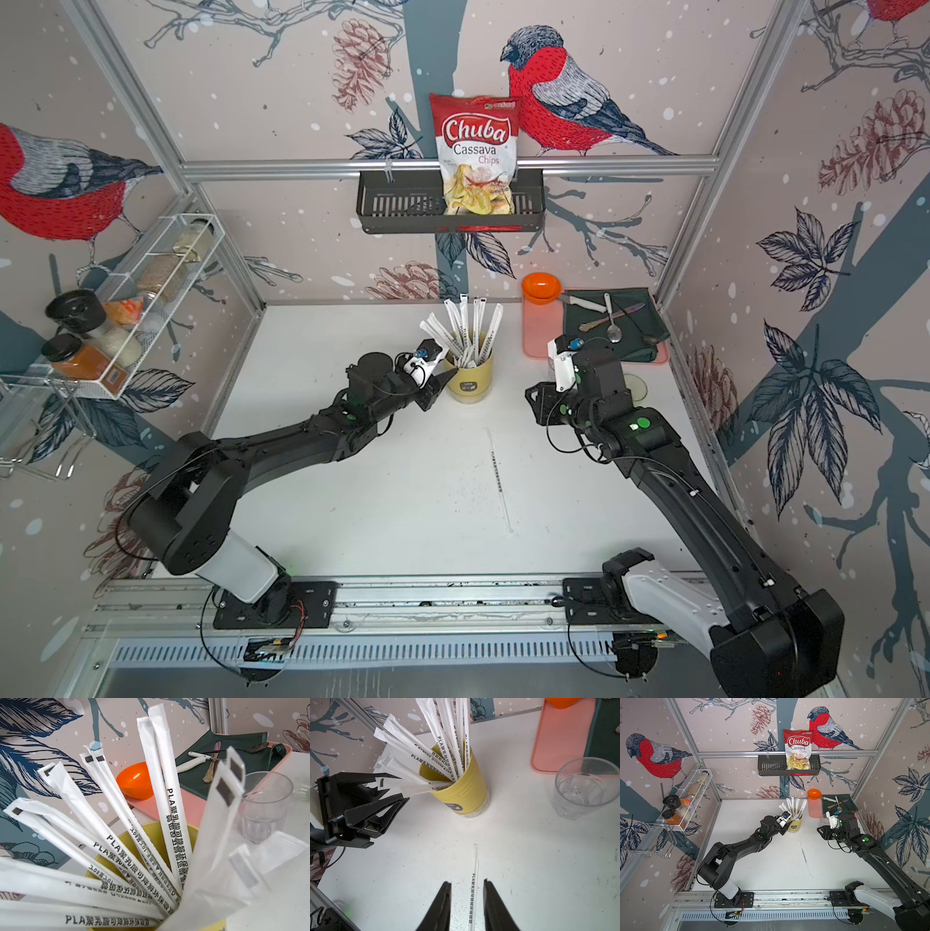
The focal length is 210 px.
the spot at (302, 883) ↔ the spot at (130, 716) distance (inches)	19.3
camera depth of the spot at (119, 769) (inches)	21.8
the spot at (306, 907) observed depth (inches)	10.1
